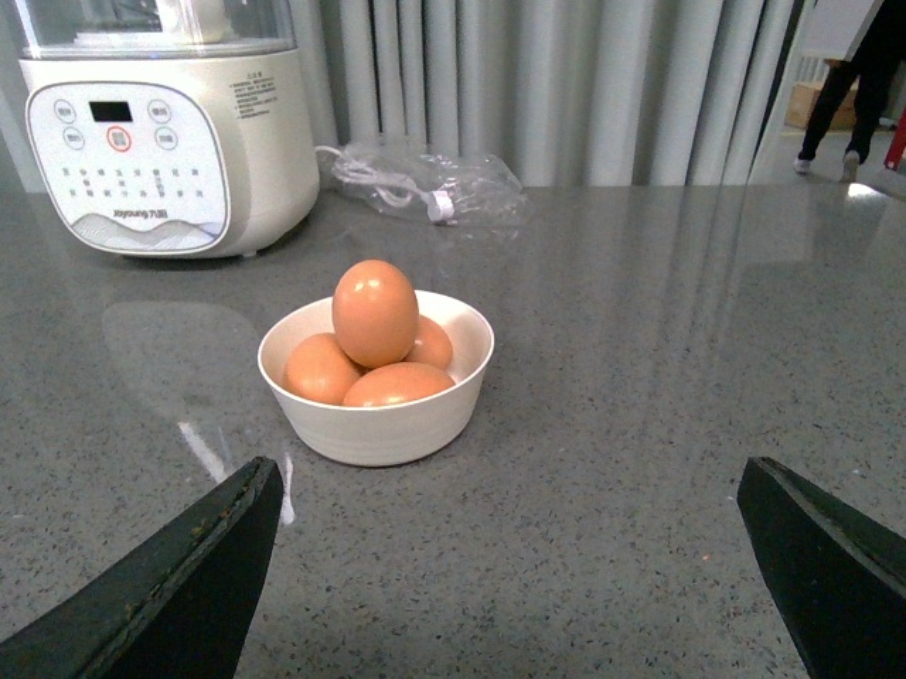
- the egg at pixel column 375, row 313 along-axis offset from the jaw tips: 162 mm
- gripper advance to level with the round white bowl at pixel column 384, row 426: 122 mm
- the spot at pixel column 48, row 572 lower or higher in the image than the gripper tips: lower
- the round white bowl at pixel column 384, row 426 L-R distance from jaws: left 39 mm
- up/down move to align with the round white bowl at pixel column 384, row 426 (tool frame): down 86 mm
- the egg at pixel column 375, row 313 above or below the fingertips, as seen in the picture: above
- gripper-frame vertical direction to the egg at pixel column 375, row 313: down
